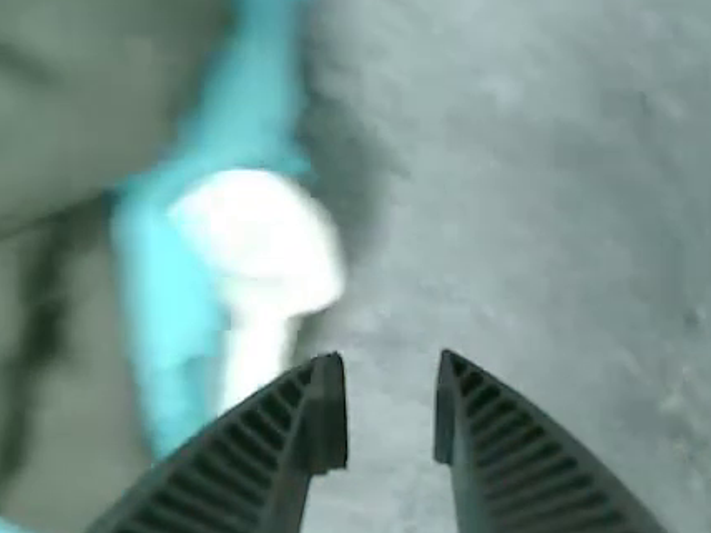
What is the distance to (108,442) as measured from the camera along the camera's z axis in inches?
9.32

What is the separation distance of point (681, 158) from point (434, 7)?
0.105 metres

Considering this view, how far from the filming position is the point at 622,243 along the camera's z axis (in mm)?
271

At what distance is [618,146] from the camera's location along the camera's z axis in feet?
0.880

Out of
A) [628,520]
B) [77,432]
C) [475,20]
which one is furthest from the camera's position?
[475,20]

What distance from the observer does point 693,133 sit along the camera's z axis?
0.879 feet

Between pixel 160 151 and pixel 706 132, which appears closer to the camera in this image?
pixel 160 151

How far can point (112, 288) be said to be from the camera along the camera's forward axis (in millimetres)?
236

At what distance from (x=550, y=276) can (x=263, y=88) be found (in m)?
0.122

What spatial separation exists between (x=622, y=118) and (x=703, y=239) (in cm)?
5.4

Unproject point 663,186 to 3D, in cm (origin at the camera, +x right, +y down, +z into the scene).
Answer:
(11.2, -2.9, 26.9)

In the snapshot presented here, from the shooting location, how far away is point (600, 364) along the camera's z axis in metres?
0.274

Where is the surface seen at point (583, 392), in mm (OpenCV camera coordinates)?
(84, 47, 274)

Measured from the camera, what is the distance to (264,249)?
0.229 meters

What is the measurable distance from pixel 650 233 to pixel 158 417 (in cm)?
18.2

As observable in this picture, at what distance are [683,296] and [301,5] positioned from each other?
0.173 metres

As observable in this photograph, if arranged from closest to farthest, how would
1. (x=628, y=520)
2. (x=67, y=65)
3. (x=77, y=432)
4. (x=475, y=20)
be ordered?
(x=628, y=520)
(x=67, y=65)
(x=77, y=432)
(x=475, y=20)

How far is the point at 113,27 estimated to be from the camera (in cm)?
21.1

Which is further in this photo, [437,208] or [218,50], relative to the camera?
[437,208]

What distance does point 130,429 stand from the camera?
23.7cm

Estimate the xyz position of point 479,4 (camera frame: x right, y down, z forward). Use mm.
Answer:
(44, -93, 264)

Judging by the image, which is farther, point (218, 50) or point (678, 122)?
point (678, 122)
